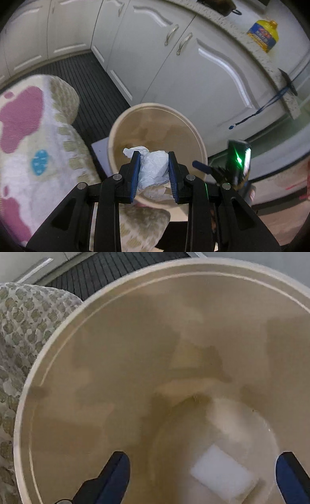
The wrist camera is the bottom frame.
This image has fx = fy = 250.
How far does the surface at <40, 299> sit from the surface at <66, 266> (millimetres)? 975 millimeters
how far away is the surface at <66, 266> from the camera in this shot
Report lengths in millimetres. 1168 millimeters
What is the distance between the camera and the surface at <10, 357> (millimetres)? 307 millimeters
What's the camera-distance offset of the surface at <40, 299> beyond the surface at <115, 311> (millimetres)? 144 millimeters
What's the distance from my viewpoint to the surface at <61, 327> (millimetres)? 213 millimeters
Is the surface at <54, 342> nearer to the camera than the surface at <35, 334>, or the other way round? The surface at <54, 342>
